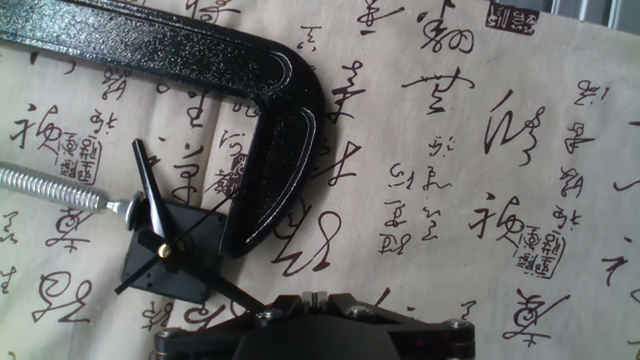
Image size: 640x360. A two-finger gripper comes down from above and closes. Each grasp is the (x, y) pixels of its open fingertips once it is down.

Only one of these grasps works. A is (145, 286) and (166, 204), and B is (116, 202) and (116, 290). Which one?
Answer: A

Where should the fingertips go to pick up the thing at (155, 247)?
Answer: [[139, 224], [171, 275]]

